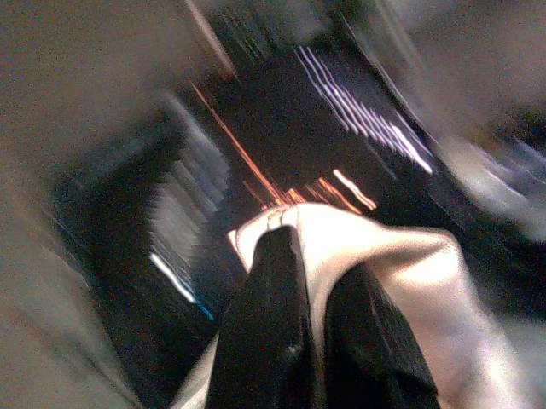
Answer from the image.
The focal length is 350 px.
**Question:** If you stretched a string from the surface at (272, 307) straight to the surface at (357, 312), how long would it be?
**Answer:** Roughly 1.6 centimeters.

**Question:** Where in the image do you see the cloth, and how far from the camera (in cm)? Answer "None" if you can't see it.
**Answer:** (384, 256), 7.9 centimeters

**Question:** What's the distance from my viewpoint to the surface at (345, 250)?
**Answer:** Roughly 7.6 centimeters.

